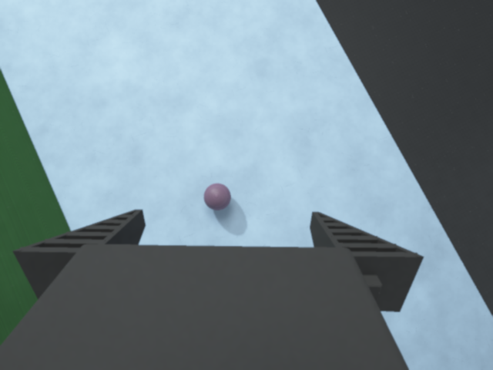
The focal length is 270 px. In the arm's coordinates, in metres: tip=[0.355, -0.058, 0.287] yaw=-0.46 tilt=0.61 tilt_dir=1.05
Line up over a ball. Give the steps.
Ball: pixel (217, 196)
Spot straight below the gripper: (231, 216)
Error right in the image ≈ -0.019 m
Error up in the image ≈ 0.026 m
Image right, in the arm's axes = (cos(yaw), sin(yaw)) = (cos(-0.46), sin(-0.46)) = (0.896, -0.444)
Image up, in the arm's axes = (-sin(yaw), cos(yaw)) = (0.444, 0.896)
Move = error right · image right + error up · image up = -0.019 · (0.896, -0.444) + 0.026 · (0.444, 0.896) = (-0.005, 0.032) m
New position = tip + move = (0.355, -0.058) + (-0.005, 0.032) = (0.350, -0.026) m
Length of the move = √((-0.005)² + 0.032²) = 0.032 m
Lined up before the move (within 0.02 m)? 0.032 ≥ 0.02, so no
